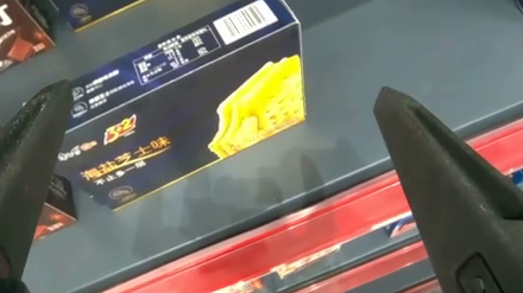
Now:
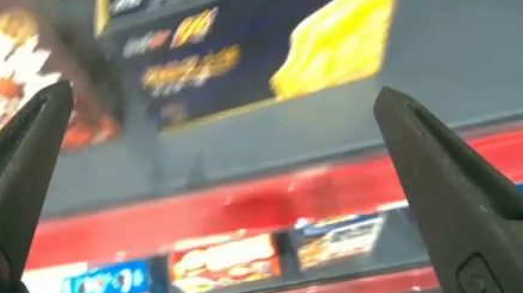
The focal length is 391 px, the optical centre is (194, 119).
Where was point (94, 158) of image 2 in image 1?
[53, 246]
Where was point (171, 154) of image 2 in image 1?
[127, 231]
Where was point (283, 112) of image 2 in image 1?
[225, 170]
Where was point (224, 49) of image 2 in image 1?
[155, 136]
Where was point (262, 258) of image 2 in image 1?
hidden
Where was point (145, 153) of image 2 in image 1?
[102, 233]
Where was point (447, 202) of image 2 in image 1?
on the gripper
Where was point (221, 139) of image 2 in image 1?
[172, 207]
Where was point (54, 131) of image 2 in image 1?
on the gripper
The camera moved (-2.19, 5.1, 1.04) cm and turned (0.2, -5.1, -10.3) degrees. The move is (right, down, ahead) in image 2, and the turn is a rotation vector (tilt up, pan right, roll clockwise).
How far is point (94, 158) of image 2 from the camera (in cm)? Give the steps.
Match in image 1: (53, 246)
Lens distortion: small
Without the rotation = (53, 246) rotated by (-0.2, 5.1, 10.3) degrees = (71, 220)
Disparity in y = 220 - 158 = 62 px
Pixels from centre = 220 - 119 = 101 px
Depth = (focal length × move down - pixels from centre × move ahead) / disparity = (391 × 5.1 - 101 × 1.04) / 62 = (1994.1 - 105.04) / 62 = 1889.06 / 62 = 30.5 cm
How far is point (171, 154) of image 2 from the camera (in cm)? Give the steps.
Match in image 1: (127, 231)
Lens distortion: small
Without the rotation = (127, 231) rotated by (-0.2, 5.1, 10.3) degrees = (143, 220)
Disparity in y = 220 - 154 = 66 px
Pixels from centre = 220 - 119 = 101 px
Depth = (focal length × move down - pixels from centre × move ahead) / disparity = (391 × 5.1 - 101 × 1.04) / 66 = (1994.1 - 105.04) / 66 = 1889.06 / 66 = 28.6 cm
